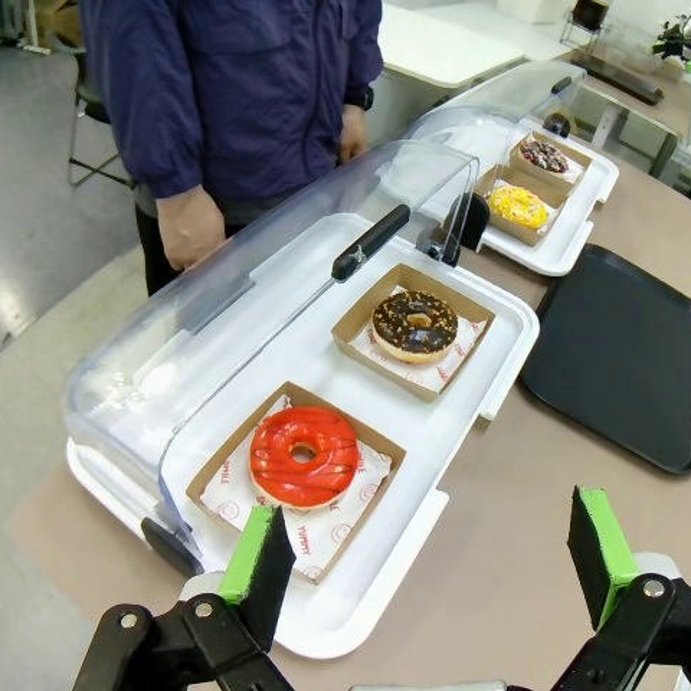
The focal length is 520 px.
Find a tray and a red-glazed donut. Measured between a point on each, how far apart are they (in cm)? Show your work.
Tray: at (625, 349), depth: about 64.6 cm
Red-glazed donut: at (311, 431), depth: about 43.4 cm
Difference across the image: about 37.7 cm
Depth difference = 64.6 - 43.4 = 21.2 cm
Distance = sqrt(difference across the image^2 + depth difference^2) = sqrt(37.7^2 + 21.2^2) = 43.3 cm
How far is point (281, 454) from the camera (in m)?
0.420
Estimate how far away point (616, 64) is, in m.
2.053
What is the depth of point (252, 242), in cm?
39.5
